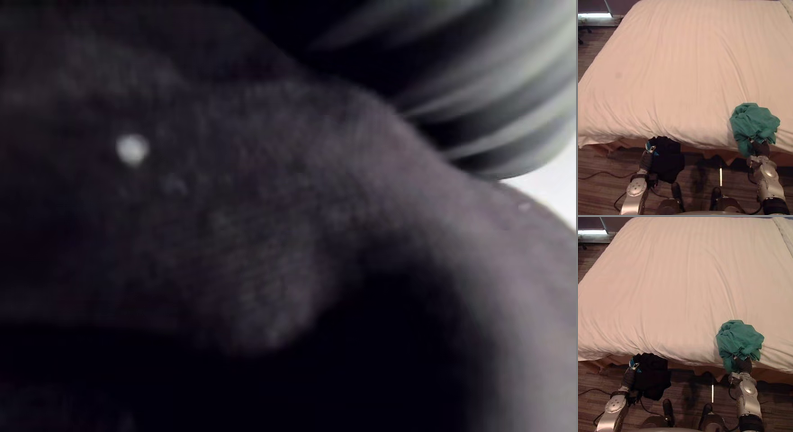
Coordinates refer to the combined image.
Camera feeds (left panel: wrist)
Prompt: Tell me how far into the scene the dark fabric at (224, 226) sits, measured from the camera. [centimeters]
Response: Its depth is about 5.1 centimeters.

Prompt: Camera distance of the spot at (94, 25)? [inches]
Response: Around 1.9 inches.

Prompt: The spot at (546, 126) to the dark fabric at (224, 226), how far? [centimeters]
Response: Approximately 10.6 centimeters.

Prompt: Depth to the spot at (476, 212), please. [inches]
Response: Close to 2.4 inches.

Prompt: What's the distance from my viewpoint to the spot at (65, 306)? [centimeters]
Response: The camera is 4.1 centimeters from the spot at (65, 306).

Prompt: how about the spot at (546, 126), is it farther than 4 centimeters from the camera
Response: yes

